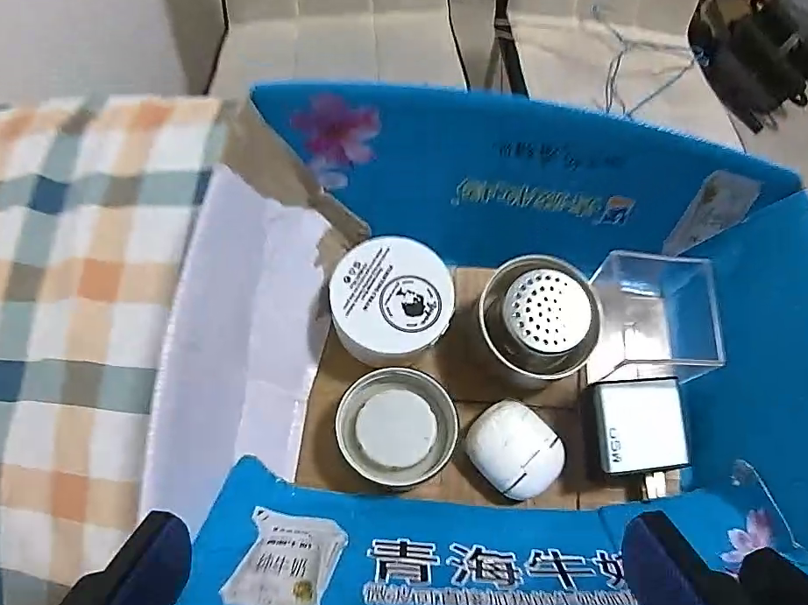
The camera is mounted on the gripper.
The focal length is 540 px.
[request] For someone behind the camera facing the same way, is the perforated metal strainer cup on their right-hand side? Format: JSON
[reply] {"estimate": "yes"}
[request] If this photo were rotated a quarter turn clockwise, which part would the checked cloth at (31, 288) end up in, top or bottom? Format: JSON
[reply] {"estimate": "top"}
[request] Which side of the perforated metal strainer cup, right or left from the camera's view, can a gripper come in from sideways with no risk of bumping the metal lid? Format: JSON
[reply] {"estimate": "right"}
